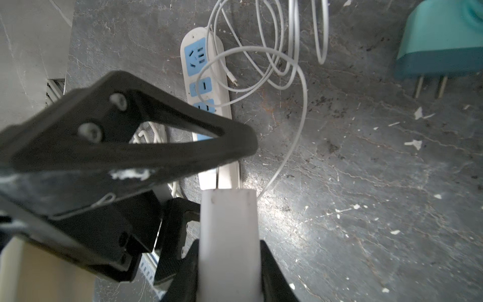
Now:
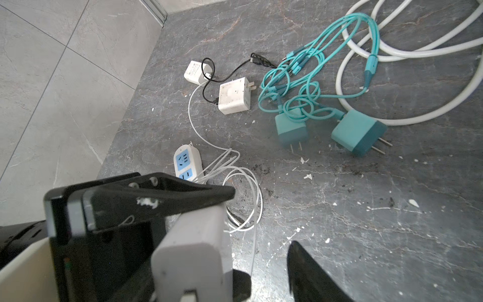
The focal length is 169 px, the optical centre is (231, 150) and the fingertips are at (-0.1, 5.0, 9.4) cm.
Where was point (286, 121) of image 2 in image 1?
[452, 23]
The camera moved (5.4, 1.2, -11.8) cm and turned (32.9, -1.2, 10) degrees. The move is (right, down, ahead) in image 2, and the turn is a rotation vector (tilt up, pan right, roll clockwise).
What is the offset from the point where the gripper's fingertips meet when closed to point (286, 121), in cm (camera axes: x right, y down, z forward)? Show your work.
Same point in image 1: (452, 23)
Lens distortion: small
Without the rotation = (452, 23) rotated by (-32.9, 1.2, -10) degrees = (394, 110)
Disparity in x = 394 − 286 = 108 px
Pixels from centre = 394 − 231 = 163 px
Depth = (focal length × move right − pixels from centre × move ahead) ÷ disparity = (169 × 5.4 − 163 × (-11.8)) ÷ 108 = (912.6 − (-1923.4)) ÷ 108 = 2836 ÷ 108 = 26.3 cm
Right of the camera ≈ 8.6 cm
Down from the camera ≈ -4.3 cm
From the fingertips = (right, down, depth) − fingertips = (8.6, -4.3, 26.3) − (-0.1, 5.0, 9.4) = (8.7, -9.3, 16.9) cm
Would closing now pinch that exact spot? no
